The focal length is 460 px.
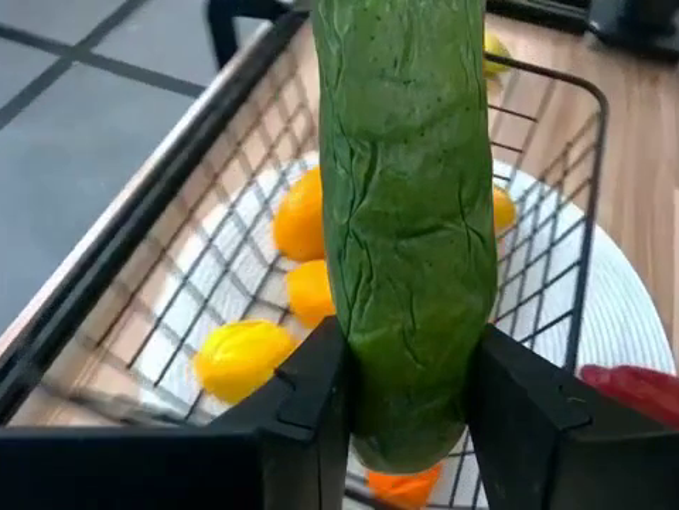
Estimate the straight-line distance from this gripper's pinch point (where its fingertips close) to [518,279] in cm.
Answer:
26.3

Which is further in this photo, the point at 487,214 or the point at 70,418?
the point at 70,418

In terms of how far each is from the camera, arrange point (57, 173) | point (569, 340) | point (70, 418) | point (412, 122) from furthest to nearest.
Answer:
point (57, 173), point (70, 418), point (569, 340), point (412, 122)

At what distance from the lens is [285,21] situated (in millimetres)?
482

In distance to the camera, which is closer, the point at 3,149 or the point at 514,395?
the point at 514,395

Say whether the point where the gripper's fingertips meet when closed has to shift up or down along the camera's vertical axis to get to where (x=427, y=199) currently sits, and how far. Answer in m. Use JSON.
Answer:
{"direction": "up", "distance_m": 0.030}

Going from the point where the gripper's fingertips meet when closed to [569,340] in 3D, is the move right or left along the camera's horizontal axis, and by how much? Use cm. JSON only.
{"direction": "right", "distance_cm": 8.3}

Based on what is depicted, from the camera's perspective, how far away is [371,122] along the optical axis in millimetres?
80

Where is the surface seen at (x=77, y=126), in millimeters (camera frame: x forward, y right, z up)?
(1594, -875, 429)

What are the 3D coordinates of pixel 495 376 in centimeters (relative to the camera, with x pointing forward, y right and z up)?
(7.6, 2.7, -2.1)

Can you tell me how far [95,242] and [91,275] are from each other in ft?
0.097

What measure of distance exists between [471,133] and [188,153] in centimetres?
35.9

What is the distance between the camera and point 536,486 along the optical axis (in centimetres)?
6.2

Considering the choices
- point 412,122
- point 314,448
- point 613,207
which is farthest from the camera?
point 613,207

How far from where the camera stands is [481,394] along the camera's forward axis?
0.269ft

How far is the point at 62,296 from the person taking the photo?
0.327 meters

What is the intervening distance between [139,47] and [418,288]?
2.059m

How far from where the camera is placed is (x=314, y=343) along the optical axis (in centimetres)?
8.8

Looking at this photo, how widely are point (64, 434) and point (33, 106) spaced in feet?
6.478

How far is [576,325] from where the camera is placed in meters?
0.194

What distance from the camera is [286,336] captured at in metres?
0.287

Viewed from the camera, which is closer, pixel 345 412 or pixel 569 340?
pixel 345 412

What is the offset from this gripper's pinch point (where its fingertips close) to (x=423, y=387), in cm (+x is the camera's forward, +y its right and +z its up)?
(-2.1, -0.2, -0.5)

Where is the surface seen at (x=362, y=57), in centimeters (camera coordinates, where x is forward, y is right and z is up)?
(7.9, 0.4, 3.4)

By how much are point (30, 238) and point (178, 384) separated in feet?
4.331

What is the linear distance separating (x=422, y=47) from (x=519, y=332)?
282 mm

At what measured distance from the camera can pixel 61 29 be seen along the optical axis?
186.6 cm
